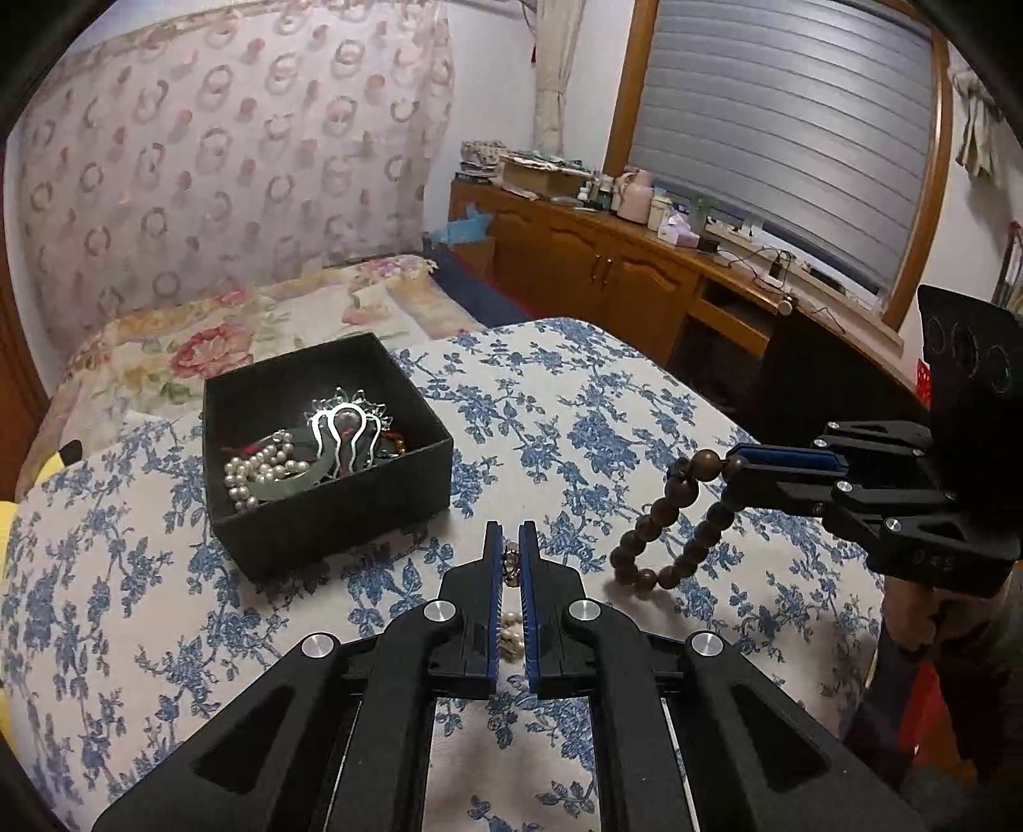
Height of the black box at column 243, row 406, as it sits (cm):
5.6
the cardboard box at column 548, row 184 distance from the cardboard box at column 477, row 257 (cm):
50.4
